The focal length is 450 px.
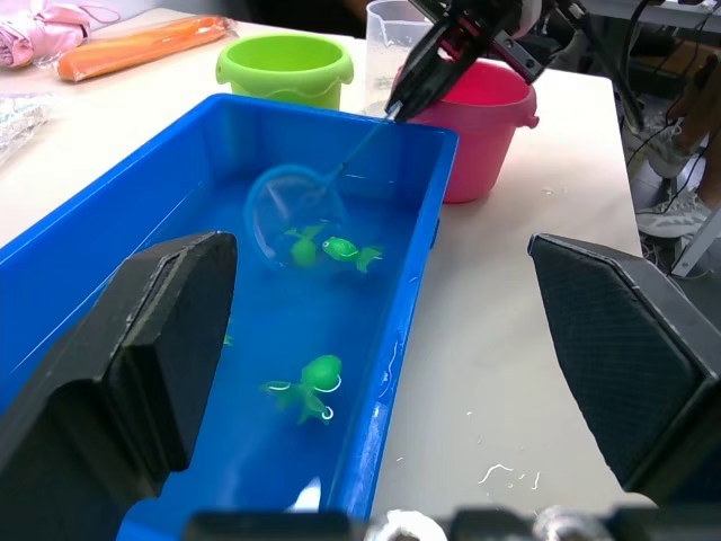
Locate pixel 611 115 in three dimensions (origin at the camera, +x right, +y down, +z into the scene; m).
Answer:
(0.307, -0.186, 0.537)

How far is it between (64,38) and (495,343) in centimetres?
69.4

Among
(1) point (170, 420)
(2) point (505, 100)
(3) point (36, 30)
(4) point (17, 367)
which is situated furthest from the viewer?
(3) point (36, 30)

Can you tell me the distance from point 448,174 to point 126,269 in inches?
8.94

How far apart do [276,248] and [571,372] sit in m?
0.242

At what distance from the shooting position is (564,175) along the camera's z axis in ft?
1.409

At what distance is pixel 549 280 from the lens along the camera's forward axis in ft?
0.302

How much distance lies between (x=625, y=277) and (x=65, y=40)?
0.767 m

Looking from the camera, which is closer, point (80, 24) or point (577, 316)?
point (577, 316)

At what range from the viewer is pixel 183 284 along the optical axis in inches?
2.60

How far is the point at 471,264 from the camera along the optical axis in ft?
1.040

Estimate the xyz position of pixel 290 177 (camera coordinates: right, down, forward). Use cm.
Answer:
(-5.1, -6.6, 32.4)

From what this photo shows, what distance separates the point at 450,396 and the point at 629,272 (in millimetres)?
182

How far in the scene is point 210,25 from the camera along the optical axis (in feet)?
2.276

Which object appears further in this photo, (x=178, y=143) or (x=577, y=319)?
(x=178, y=143)

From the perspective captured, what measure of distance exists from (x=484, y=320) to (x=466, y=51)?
174 mm

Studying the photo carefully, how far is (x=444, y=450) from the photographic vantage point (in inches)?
8.57

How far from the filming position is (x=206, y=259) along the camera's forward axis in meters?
0.076

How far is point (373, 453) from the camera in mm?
150

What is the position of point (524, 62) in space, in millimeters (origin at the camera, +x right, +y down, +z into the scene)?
(106, -133, 285)

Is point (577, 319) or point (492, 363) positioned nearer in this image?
point (577, 319)

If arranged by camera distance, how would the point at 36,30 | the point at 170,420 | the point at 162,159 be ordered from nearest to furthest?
the point at 170,420 → the point at 162,159 → the point at 36,30

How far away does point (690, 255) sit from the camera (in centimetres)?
129.2
